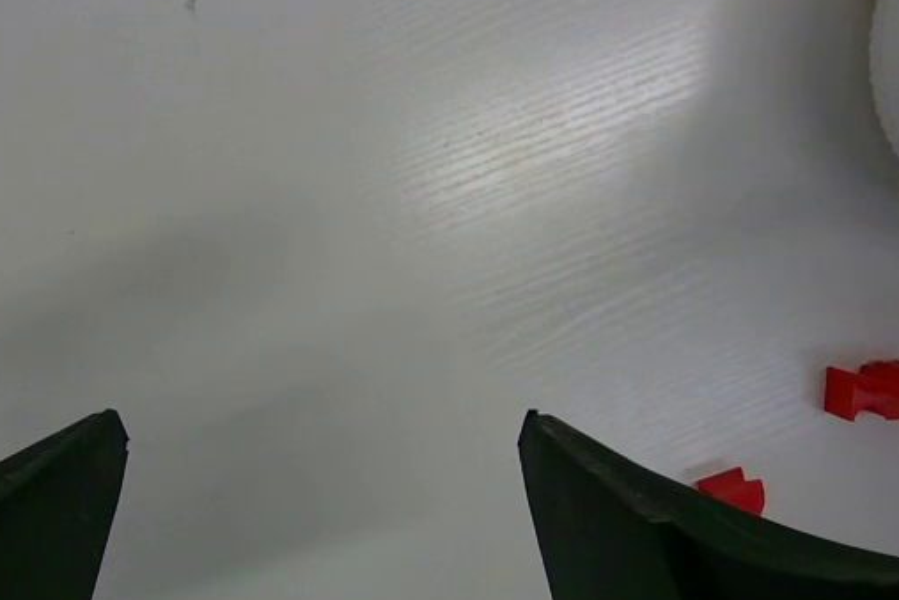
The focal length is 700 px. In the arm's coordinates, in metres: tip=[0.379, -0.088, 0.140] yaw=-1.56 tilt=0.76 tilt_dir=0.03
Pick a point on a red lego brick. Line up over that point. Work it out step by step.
Red lego brick: at (878, 389)
Spot straight below the gripper: (340, 352)
Error right in the picture ≈ 0.207 m
Error up in the picture ≈ -0.014 m
Picture right, in the arm's axes = (cos(yaw), sin(yaw)) = (cos(-1.56), sin(-1.56)) = (0.011, -1.000)
Picture up, in the arm's axes = (-sin(yaw), cos(yaw)) = (1.000, 0.011)
Move = error right × picture right + error up × picture up = 0.207 × (0.011, -1.000) + (-0.014) × (1.000, 0.011) = (-0.012, -0.207) m
Target = tip + move = (0.379, -0.088) + (-0.012, -0.207) = (0.367, -0.295) m
Length of the move = √((-0.012)² + (-0.207)²) = 0.207 m
Lined up already (within 0.02 m)? 0.207 ≥ 0.02, so no
